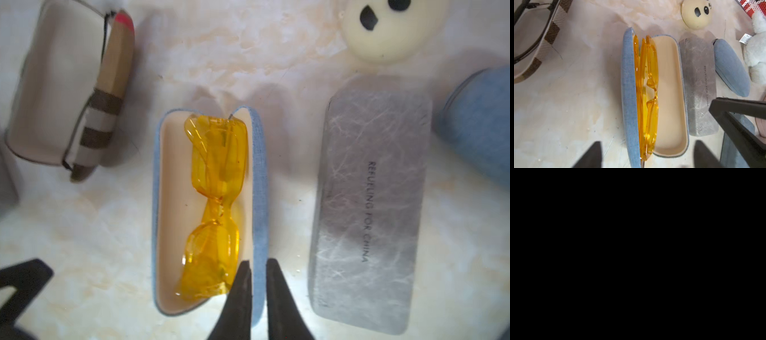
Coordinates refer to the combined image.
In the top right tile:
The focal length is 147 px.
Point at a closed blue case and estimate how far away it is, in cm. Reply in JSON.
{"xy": [732, 67], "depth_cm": 32.1}
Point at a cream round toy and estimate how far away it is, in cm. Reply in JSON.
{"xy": [695, 11], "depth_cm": 27.9}
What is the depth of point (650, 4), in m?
0.26
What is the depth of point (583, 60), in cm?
18.1
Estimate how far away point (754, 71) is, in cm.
43.7
